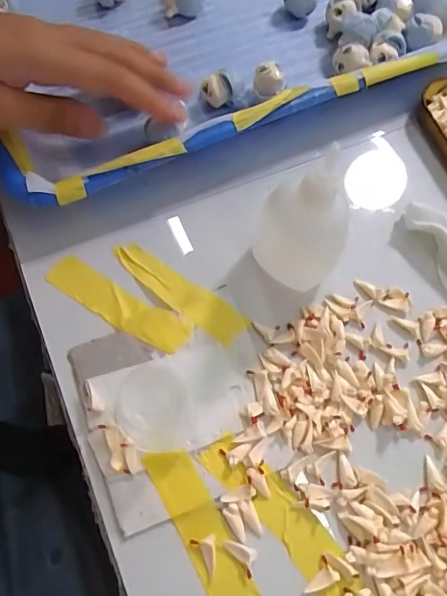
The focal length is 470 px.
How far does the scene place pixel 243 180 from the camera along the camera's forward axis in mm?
292

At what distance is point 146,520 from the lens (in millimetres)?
213

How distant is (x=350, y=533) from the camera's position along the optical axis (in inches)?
8.51

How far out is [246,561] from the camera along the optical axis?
0.682ft

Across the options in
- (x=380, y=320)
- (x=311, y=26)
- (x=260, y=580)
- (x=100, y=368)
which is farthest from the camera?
(x=311, y=26)

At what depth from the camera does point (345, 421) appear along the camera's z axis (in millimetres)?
234

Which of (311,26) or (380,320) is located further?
(311,26)

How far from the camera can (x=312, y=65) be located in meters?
0.324

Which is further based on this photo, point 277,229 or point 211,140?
point 211,140

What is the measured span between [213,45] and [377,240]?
0.621 feet

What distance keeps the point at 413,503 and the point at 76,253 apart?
0.211 metres

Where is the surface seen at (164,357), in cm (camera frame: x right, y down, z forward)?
(-3.0, 3.0, 23.8)

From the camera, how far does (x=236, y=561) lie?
20.9 cm

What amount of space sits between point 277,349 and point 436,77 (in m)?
0.214

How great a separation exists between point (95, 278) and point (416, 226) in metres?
0.184

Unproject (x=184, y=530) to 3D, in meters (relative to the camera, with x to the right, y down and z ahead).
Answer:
(-0.018, 0.105, 0.215)

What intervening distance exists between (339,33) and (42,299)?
0.266 metres

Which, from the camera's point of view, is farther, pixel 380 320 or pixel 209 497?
pixel 380 320

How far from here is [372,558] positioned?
208 millimetres

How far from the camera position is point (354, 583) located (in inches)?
8.23

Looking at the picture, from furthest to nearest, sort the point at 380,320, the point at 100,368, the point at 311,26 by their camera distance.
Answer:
the point at 311,26
the point at 380,320
the point at 100,368

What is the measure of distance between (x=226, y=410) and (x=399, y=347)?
0.097 metres

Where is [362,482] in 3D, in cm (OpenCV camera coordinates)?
(6.5, 8.6, 22.5)
